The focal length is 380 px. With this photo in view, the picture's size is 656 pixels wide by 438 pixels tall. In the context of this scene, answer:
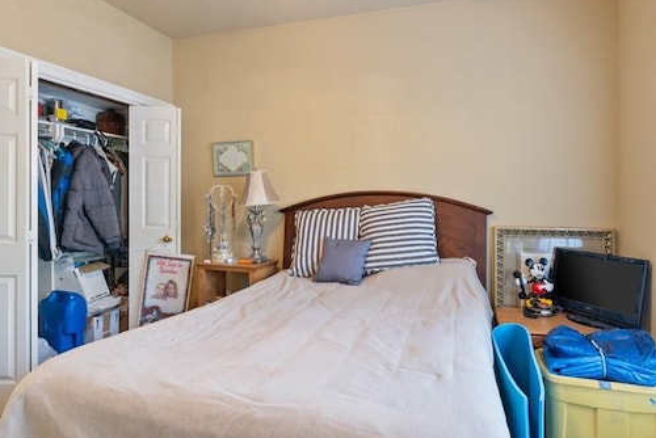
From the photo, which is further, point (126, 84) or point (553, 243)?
point (126, 84)

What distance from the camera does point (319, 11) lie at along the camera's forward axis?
111 inches

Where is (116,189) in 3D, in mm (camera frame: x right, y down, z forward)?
(-1821, -264, 3414)

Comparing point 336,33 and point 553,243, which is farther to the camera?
point 336,33

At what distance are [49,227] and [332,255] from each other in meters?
2.02

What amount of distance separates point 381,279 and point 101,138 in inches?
106

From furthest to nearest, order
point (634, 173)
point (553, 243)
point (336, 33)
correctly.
point (336, 33) > point (553, 243) > point (634, 173)

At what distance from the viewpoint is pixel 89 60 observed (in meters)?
2.81

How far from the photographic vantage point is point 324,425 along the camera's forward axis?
0.90 m

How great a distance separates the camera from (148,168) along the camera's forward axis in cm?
312

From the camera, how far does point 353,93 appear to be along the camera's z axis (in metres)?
2.87

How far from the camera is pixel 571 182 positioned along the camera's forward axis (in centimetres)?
238

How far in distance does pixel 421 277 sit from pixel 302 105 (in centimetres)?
171

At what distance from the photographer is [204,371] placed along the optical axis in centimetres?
117

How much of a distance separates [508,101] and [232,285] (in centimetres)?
259

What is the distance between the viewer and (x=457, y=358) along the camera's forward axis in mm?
1189

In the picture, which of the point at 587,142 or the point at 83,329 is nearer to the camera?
the point at 587,142

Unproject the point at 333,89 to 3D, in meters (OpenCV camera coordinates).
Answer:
(0.06, -1.02, 2.92)

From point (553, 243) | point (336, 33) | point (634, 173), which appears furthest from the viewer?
point (336, 33)

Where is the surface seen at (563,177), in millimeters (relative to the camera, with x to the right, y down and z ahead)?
(1593, -279, 2397)

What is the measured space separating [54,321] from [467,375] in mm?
2949

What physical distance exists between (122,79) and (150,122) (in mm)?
386

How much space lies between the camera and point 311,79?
2.99 metres
